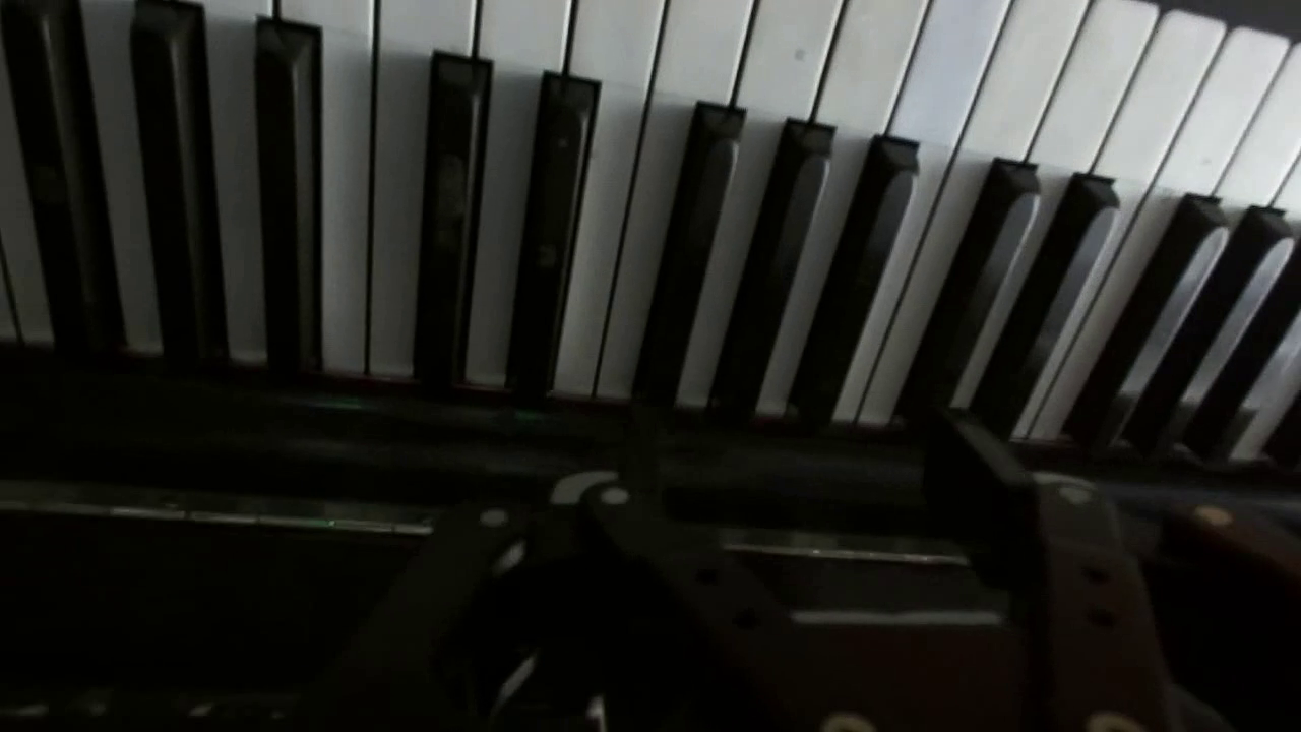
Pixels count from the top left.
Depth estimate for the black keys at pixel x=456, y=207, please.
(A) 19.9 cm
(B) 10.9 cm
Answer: A
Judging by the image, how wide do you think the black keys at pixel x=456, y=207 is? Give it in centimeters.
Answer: 1.4 cm
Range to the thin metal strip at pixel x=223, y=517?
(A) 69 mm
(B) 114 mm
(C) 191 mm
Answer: C
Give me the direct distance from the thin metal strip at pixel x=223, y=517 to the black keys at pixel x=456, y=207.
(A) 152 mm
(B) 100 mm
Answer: B
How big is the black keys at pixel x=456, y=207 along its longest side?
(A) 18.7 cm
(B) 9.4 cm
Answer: B
